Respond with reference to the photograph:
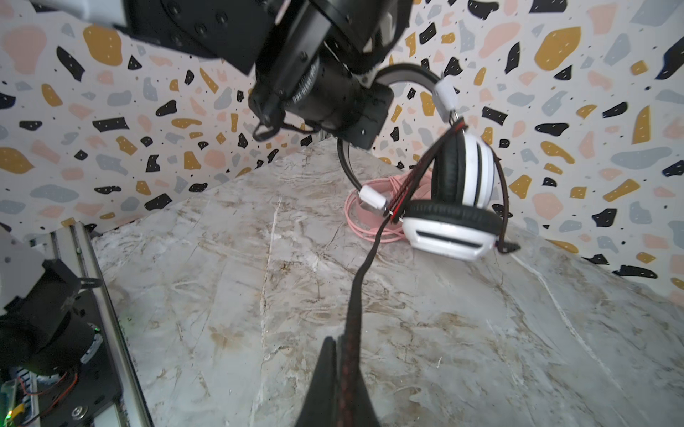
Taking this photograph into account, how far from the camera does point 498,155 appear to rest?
0.572 m

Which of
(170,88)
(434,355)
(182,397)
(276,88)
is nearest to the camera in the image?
(276,88)

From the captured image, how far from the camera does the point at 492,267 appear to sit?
0.481m

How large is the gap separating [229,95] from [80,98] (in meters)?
0.288

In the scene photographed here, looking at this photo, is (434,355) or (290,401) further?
(434,355)

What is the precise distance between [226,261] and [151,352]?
164mm

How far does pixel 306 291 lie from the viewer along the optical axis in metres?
0.426

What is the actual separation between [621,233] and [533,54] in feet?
1.227

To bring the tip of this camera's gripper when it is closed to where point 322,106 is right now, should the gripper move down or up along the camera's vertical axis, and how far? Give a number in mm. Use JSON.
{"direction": "up", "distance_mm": 135}

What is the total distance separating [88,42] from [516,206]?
94.4 cm

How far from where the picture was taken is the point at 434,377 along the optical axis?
336 mm

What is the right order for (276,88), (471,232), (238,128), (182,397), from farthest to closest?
(238,128), (182,397), (471,232), (276,88)

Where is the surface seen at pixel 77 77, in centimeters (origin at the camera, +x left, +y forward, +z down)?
(47.6, 44.1, -23.2)

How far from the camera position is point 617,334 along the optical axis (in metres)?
0.393

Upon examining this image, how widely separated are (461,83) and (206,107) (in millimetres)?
629

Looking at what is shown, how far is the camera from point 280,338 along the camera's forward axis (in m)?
0.366

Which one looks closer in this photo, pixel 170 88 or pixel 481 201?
pixel 481 201

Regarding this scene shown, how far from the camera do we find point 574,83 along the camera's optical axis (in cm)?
44.1

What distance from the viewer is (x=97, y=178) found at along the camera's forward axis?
519 mm

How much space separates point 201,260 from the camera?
46.7 cm

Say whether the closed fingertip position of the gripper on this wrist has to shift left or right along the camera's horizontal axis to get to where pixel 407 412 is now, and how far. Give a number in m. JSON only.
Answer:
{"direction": "right", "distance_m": 0.092}

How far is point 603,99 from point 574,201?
189 mm

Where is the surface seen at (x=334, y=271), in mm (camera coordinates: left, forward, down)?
(4, 458, 107)

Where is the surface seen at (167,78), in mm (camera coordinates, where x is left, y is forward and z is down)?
(376, 535, -278)

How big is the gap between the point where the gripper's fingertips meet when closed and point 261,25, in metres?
0.170

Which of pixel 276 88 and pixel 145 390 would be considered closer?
pixel 276 88

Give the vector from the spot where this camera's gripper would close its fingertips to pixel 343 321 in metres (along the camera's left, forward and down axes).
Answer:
(-0.013, 0.295, 0.117)
